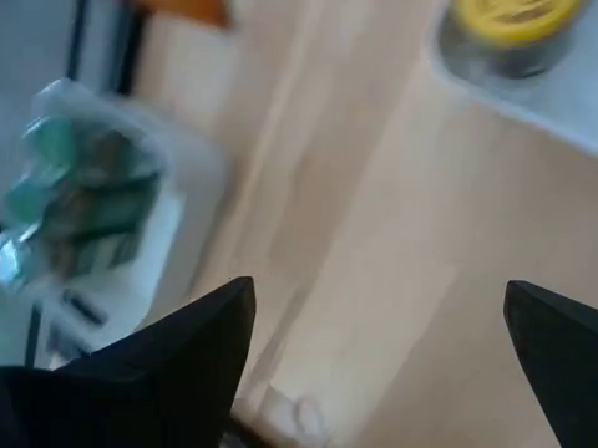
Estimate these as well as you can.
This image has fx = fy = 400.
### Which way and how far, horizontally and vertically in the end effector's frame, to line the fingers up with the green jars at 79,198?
Left 20.3cm, then down 2.7cm.

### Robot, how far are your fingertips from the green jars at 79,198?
28.2cm.

